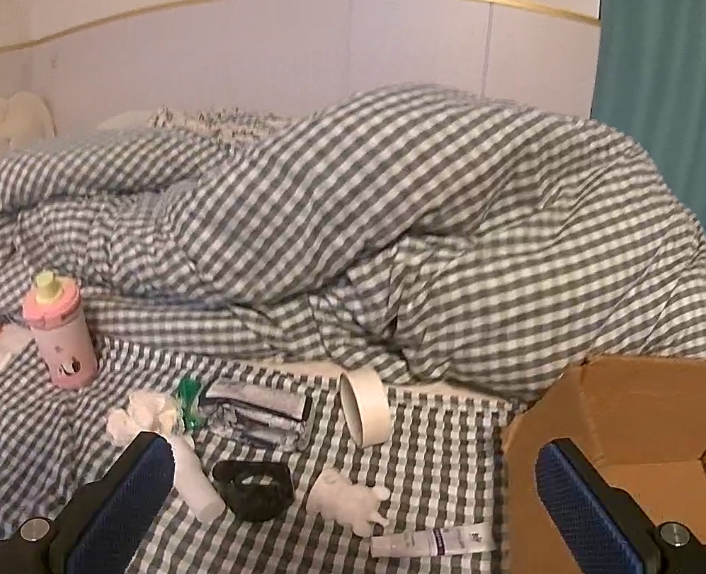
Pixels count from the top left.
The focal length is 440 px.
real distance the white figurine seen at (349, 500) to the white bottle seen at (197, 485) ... 14.3cm
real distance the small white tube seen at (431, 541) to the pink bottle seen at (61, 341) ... 48.5cm
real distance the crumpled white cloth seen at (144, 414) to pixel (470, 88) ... 114.9cm
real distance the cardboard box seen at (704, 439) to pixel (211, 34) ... 152.3cm
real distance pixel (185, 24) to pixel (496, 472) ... 146.4cm
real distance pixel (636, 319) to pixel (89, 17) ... 182.5cm
